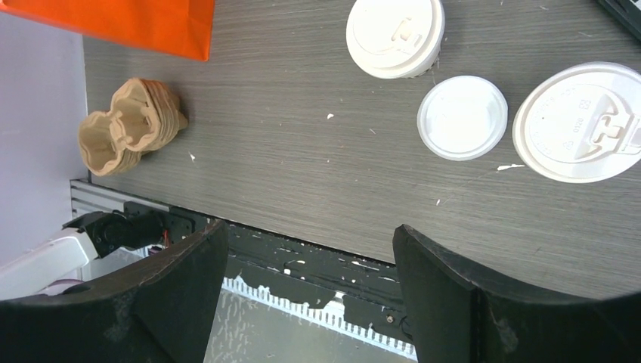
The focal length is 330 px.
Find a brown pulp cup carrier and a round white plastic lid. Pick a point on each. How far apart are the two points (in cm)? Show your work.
Brown pulp cup carrier: pixel (123, 132), depth ≈ 54.6 cm
Round white plastic lid: pixel (461, 119), depth ≈ 35.8 cm
Offset in the image plane ≈ 48.4 cm
Depth offset = 54.6 - 35.8 = 18.8 cm
Straight-line distance = √(offset in the image plane² + depth offset²) = √(48.4² + 18.8²) = 51.9 cm
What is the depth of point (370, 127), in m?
0.437
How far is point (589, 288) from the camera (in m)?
0.354
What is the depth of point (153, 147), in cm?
54.3
